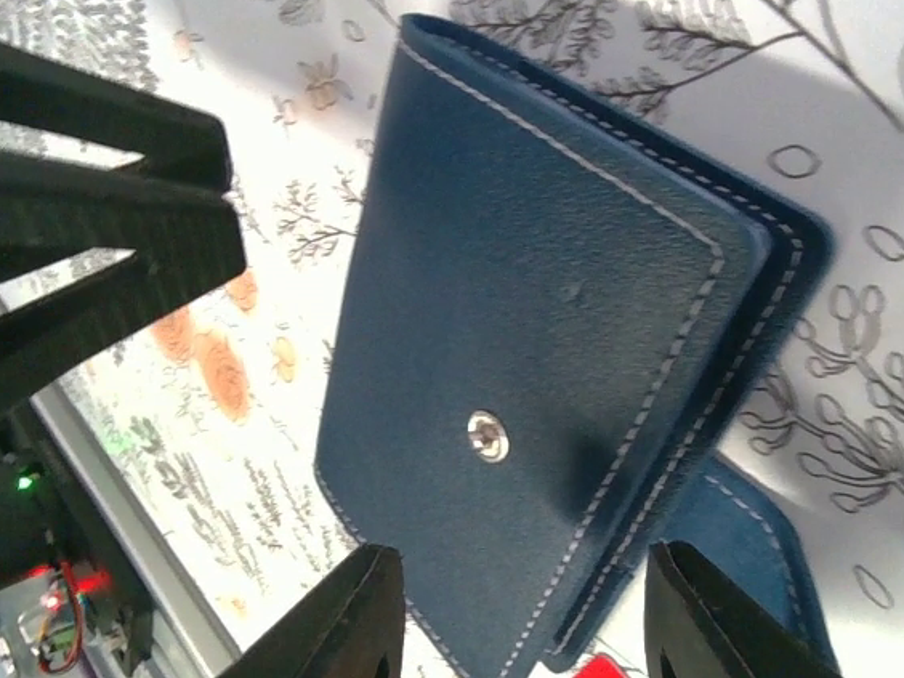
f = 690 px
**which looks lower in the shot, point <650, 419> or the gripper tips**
the gripper tips

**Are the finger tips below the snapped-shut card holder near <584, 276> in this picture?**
yes

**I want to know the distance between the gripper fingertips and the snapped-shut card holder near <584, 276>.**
roughly 4.2 cm

